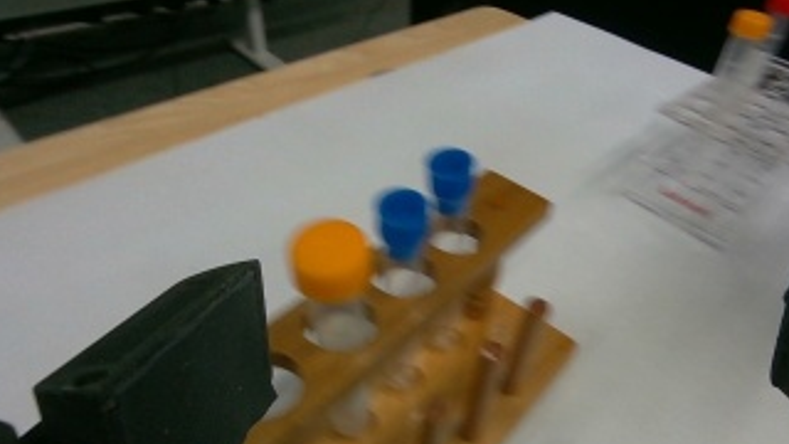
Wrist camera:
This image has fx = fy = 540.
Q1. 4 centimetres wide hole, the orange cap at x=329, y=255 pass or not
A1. Yes.

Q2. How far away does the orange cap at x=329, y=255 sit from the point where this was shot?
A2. Roughly 0.136 metres.

